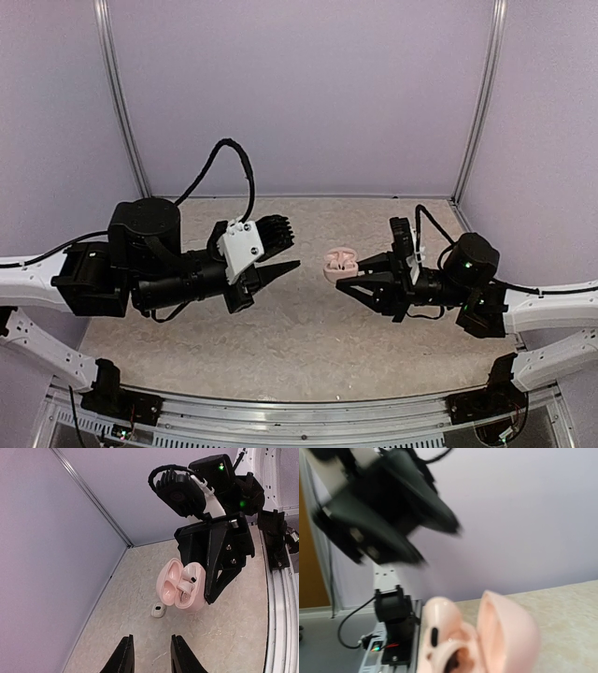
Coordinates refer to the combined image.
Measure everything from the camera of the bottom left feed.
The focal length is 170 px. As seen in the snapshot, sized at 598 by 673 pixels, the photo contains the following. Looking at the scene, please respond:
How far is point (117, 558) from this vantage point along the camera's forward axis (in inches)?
37.39

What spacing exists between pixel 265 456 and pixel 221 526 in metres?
0.324

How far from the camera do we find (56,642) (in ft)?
1.916

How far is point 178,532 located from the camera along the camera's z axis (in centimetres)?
22.6

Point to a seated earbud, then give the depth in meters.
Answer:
(190, 574), 0.154 meters

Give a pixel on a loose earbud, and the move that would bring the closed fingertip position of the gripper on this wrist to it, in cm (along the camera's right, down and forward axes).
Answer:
[158,610], offset (2.8, 10.8, 42.2)

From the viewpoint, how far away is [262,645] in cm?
29.0

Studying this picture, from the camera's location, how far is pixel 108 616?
649mm

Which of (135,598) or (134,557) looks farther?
(134,557)

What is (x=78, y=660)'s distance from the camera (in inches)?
21.84

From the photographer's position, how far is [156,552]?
2.583ft

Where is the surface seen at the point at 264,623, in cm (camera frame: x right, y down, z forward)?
(28.5, 15.6, 32.3)

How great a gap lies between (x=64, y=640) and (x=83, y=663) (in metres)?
0.157

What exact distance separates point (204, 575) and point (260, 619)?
1.047 feet

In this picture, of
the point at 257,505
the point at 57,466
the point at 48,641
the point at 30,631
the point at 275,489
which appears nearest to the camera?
the point at 257,505

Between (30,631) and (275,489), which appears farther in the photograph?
(30,631)

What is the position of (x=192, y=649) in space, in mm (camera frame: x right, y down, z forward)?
(113, 235, 388)

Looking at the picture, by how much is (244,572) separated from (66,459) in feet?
3.124

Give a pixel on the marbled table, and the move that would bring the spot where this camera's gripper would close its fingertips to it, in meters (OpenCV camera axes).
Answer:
[224, 635], offset (0.190, 0.141, 0.271)

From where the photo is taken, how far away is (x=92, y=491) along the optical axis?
2.654 feet

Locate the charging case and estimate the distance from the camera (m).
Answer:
(196,600), 0.143 m
